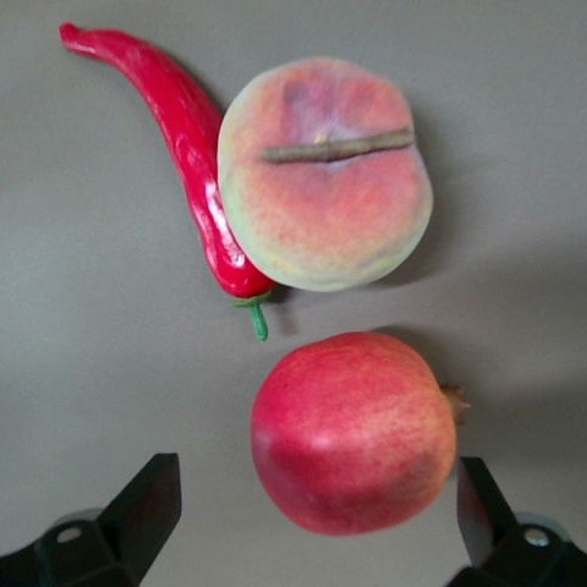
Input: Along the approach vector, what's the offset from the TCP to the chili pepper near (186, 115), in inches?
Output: 2.2 in
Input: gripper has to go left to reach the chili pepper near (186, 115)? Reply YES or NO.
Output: YES
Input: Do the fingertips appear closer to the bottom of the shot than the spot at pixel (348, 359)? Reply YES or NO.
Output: YES
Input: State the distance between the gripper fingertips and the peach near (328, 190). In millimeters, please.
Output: 94 mm
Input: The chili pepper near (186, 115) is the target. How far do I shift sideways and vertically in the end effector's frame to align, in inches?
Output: 2.4 in to the left, 5.2 in up
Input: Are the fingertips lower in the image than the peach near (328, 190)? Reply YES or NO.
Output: YES
